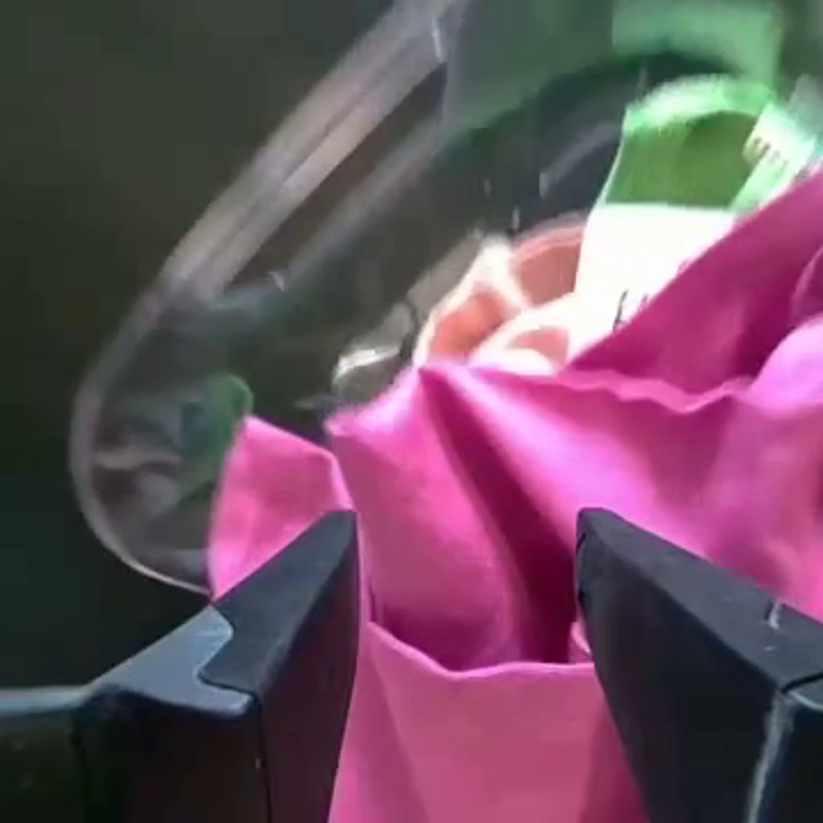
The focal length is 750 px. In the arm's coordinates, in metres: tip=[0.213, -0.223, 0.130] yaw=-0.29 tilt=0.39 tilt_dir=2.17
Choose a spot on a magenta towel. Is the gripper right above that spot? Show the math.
Magenta towel: at (462, 538)
Spot straight below the gripper: (512, 494)
Gap right in the image ~ -0.008 m
Gap up in the image ~ -0.009 m
Image right, in the arm's axes = (cos(yaw), sin(yaw)) = (cos(-0.29), sin(-0.29)) = (0.958, -0.286)
Image up, in the arm's axes = (-sin(yaw), cos(yaw)) = (0.286, 0.958)
Move = gap right * image right + gap up * image up = -0.008 * (0.958, -0.286) + (-0.009) * (0.286, 0.958) = (-0.010, -0.006) m
New position = tip + move = (0.213, -0.223) + (-0.010, -0.006) = (0.203, -0.229) m
Length of the move = sqrt((-0.010)**2 + (-0.006)**2) = 0.012 m
Lined up (within 0.02 m)? 0.012 < 0.02, so yes
